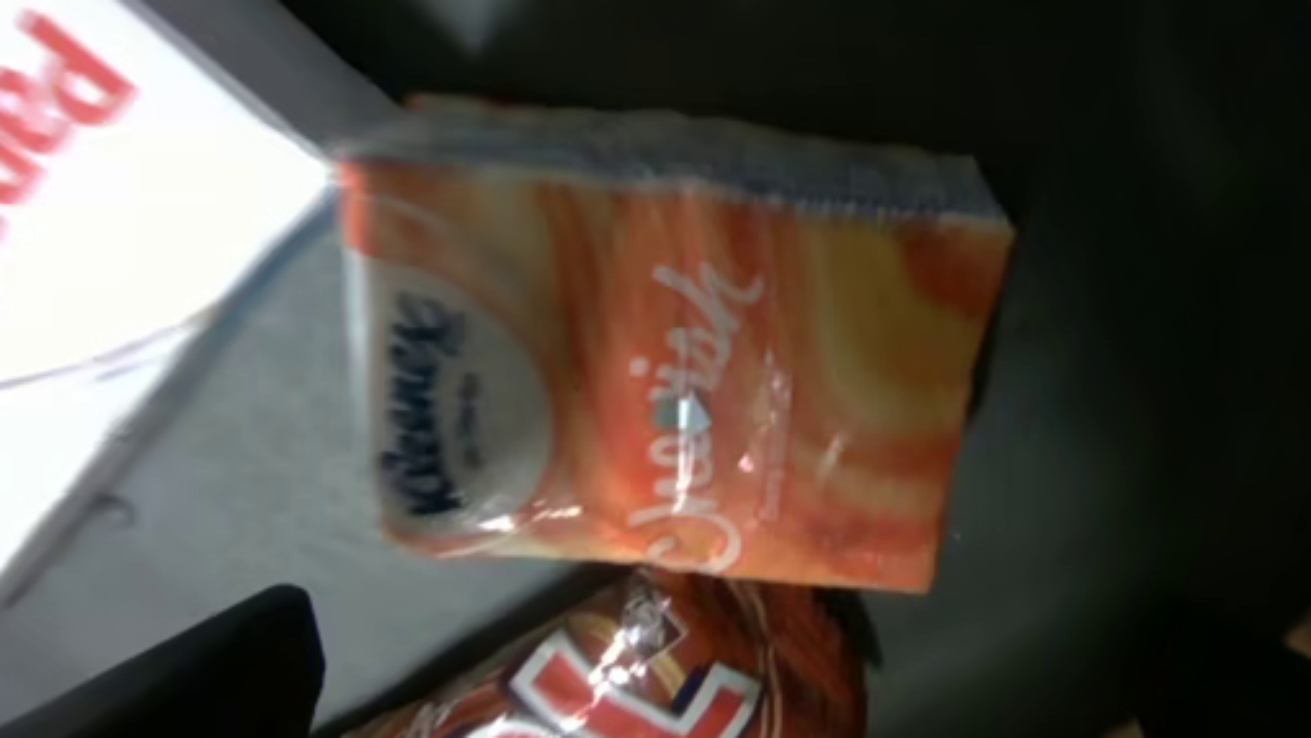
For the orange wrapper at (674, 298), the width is 2.6 inches.
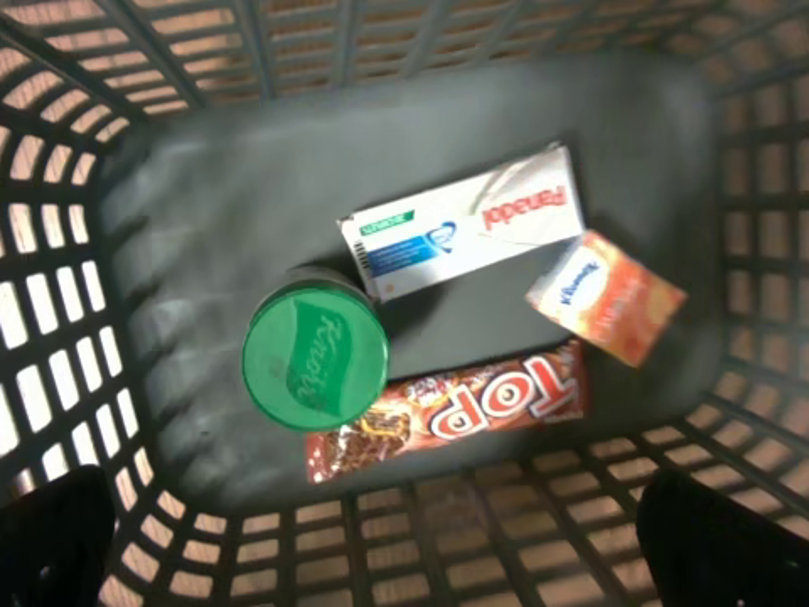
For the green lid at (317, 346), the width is 2.1 inches.
